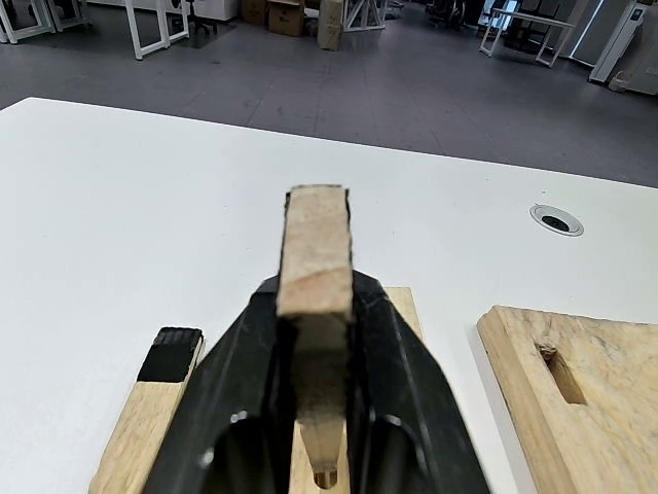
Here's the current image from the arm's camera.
[request] What distance is there between pixel (x=636, y=276) and pixel (x=407, y=275)? Report lengths in cm.
[reply] 24.4 cm
[request] what depth is the short wooden crossbar seen at (x=316, y=257) at
Report lengths in cm.
[reply] 6.3 cm
[request] I want to know how far pixel (x=597, y=276) is from the camera. Report lengths in cm.
[reply] 30.2 cm
[request] Along the camera's depth axis, how much farther is pixel (x=152, y=216) than pixel (x=341, y=231)? Report lengths in cm.
[reply] 21.2 cm
[request] What's the depth to pixel (x=384, y=243)? Report lengths in cm.
[reply] 29.6 cm
[request] Which one is farther, camera-wise: pixel (x=407, y=275) or pixel (x=636, y=276)?
[reply] Pixel (x=636, y=276)
[request] Looking at this photo, what's the depth of pixel (x=88, y=338)? Report lengths in cm.
[reply] 19.3 cm
[request] Based on this photo, what's the distance between the short wooden crossbar seen at (x=316, y=257) and pixel (x=597, y=276)? Report lengths in cm.
[reply] 35.6 cm
